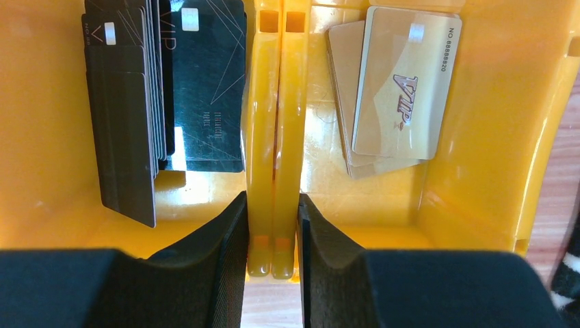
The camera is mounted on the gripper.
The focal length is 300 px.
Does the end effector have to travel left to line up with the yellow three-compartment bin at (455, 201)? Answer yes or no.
No.
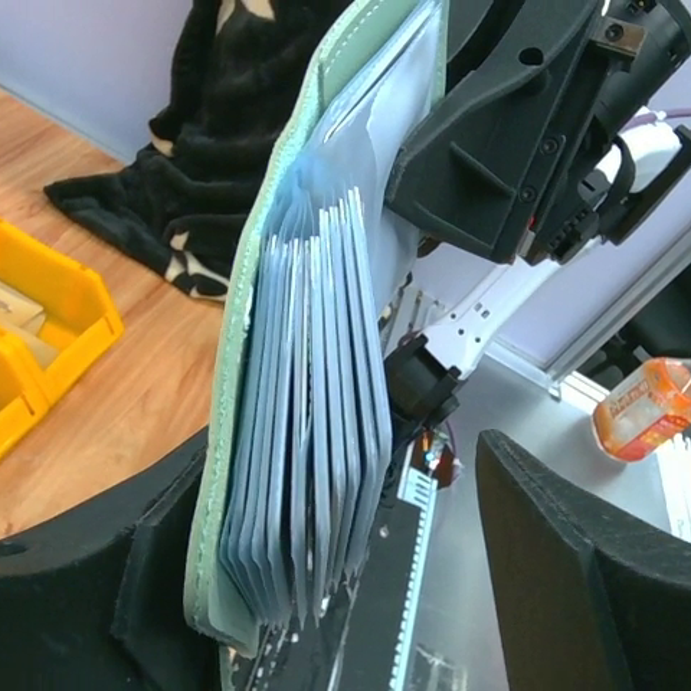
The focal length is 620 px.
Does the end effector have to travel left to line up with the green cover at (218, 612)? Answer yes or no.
Yes.
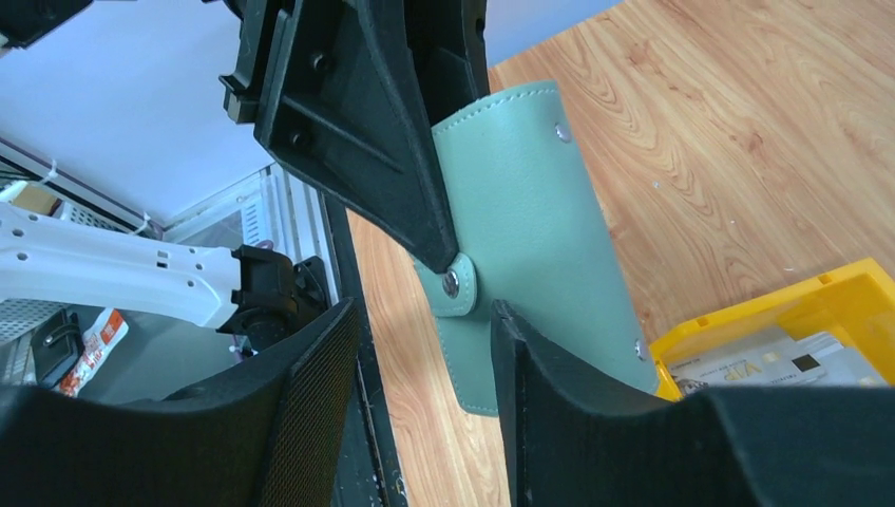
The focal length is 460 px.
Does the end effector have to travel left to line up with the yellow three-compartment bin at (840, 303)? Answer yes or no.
No.
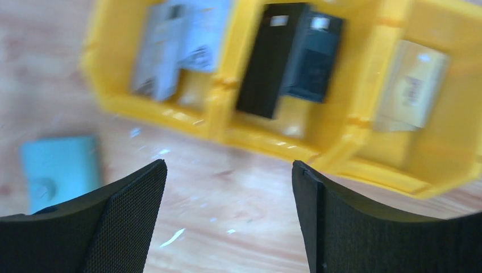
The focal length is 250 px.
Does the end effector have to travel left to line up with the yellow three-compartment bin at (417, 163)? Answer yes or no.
No.
